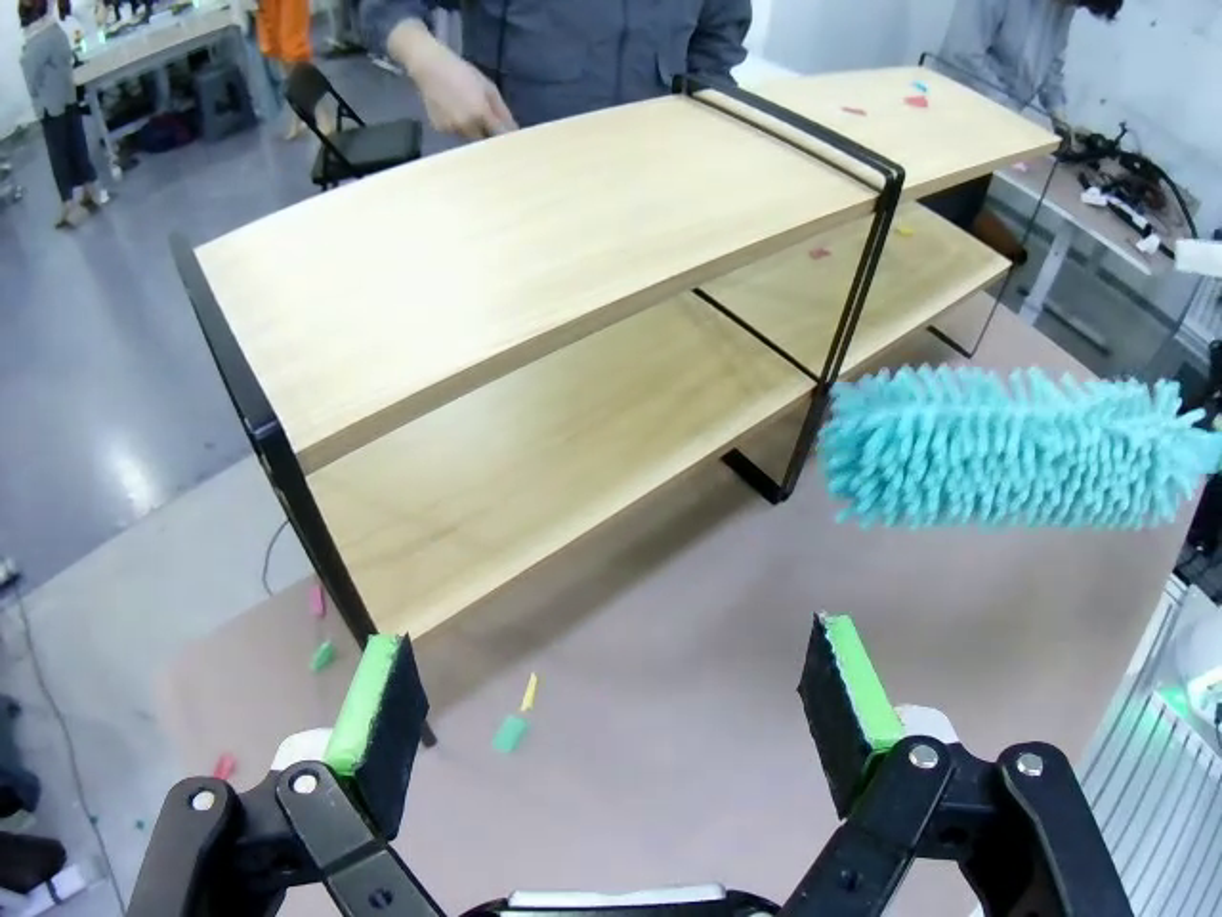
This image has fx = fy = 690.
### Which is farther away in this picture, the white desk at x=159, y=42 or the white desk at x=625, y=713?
Probably the white desk at x=159, y=42.

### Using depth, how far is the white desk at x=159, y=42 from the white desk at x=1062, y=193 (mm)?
Roughly 3594 millimeters in a straight line.

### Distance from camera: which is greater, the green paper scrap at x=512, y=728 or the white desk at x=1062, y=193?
That's the white desk.

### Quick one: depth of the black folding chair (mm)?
It's 2131 millimeters away.

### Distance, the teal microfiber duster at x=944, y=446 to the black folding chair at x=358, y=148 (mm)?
About 2331 millimeters.

